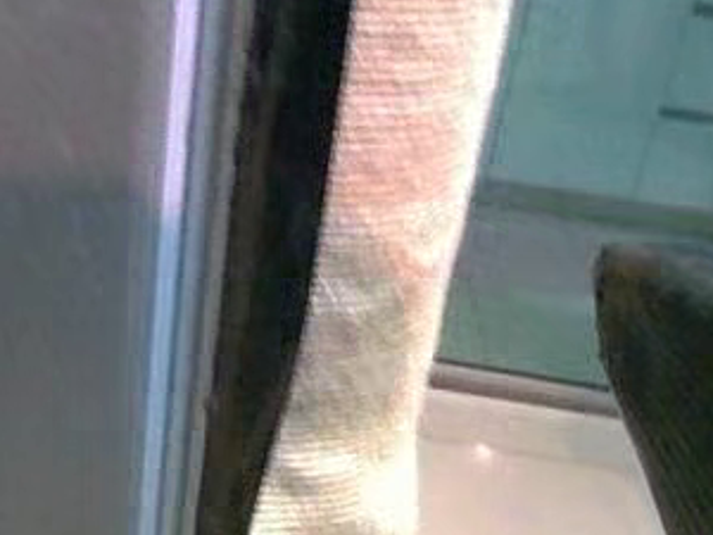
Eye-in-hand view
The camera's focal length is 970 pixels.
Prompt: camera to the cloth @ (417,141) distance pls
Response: Depth: 12.2 cm.

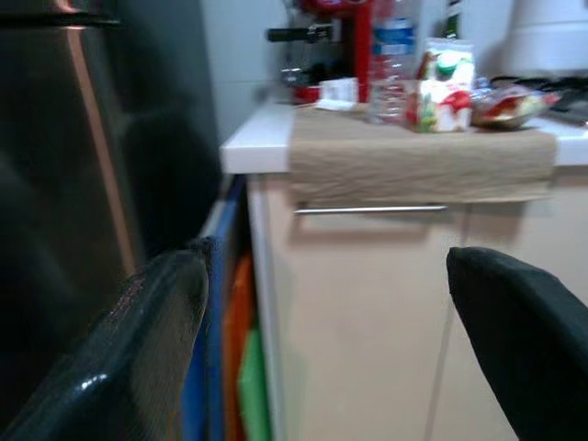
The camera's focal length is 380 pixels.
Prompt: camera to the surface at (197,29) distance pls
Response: Depth: 81.9 cm.

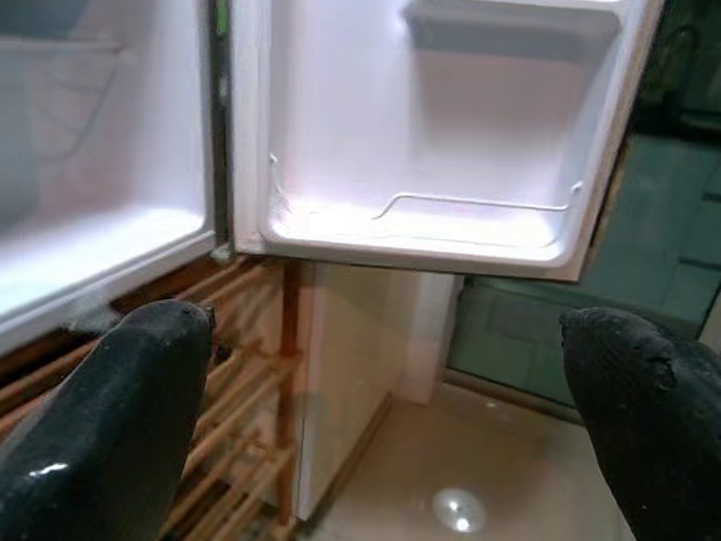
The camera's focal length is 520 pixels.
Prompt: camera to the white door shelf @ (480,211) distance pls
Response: Depth: 52.8 cm.

